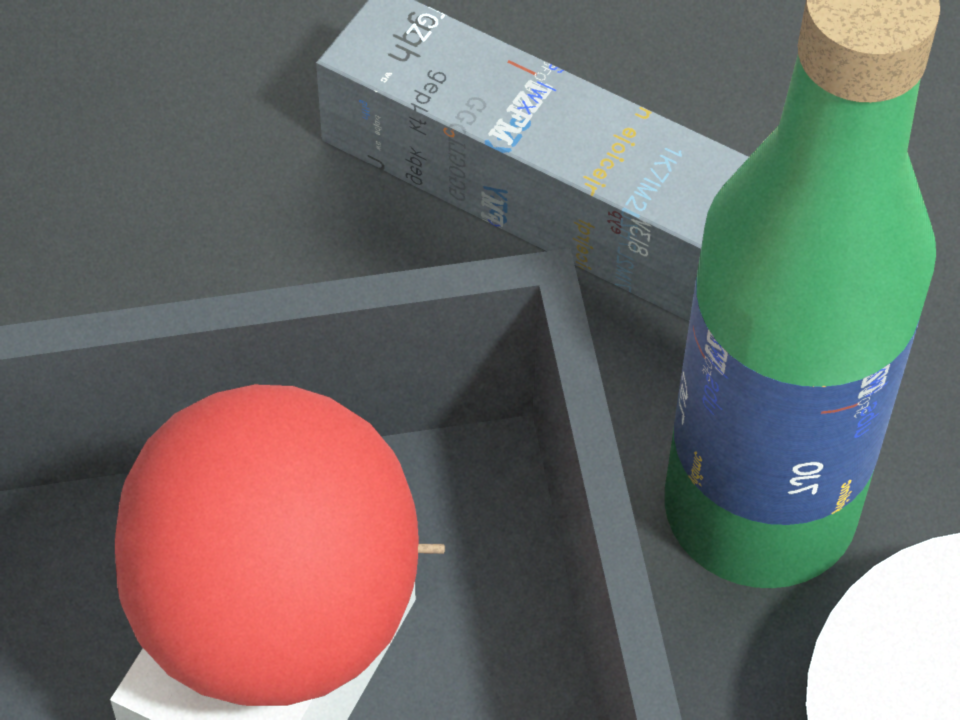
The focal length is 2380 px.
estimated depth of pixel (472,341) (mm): 702
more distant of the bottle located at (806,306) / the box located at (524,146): box
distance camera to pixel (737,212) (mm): 597
